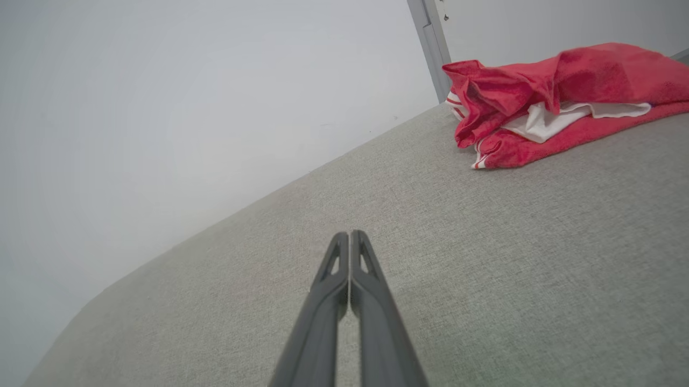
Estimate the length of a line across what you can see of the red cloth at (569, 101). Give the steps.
Physical span ≈ 8.1 cm
Opposite edges: (563, 51), (575, 146)
Span in the image = √((575 - 563)² + (146 - 51)²) = 96 px
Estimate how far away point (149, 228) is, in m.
0.681
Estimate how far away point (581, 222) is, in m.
0.178
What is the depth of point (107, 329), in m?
0.392
